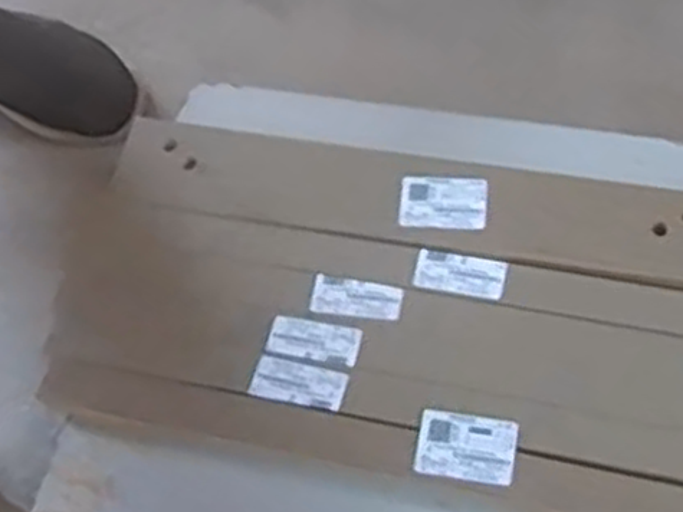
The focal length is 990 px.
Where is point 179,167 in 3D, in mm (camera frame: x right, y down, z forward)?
(-116, -64, 733)

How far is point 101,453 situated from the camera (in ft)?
2.173

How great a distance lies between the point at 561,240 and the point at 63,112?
1.557ft

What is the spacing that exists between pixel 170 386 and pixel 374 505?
0.507 feet

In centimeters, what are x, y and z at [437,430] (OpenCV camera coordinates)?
(6.1, 10.9, 62.0)

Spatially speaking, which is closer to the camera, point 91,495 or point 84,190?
point 91,495

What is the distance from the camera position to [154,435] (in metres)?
0.661

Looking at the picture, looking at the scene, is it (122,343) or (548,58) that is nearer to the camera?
(122,343)

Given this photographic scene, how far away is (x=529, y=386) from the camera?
0.625m

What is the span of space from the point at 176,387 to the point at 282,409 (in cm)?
7.3

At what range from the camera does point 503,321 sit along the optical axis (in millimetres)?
646

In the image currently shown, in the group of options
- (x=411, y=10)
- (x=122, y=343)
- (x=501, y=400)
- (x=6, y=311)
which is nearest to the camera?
(x=501, y=400)

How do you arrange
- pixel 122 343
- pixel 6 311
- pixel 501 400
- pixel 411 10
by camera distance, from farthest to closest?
pixel 411 10 → pixel 6 311 → pixel 122 343 → pixel 501 400

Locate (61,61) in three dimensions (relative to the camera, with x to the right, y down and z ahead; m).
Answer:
(-0.249, -0.175, 0.917)

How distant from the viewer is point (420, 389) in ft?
2.079

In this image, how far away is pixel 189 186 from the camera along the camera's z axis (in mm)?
726

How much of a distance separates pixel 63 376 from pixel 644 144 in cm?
43.2

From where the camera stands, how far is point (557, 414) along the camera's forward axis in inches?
24.14

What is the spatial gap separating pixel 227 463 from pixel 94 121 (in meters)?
0.382

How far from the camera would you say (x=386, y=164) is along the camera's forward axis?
0.716 meters

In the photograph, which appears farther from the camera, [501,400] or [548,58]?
[548,58]

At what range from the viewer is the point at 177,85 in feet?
3.002

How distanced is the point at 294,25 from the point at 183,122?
222 millimetres
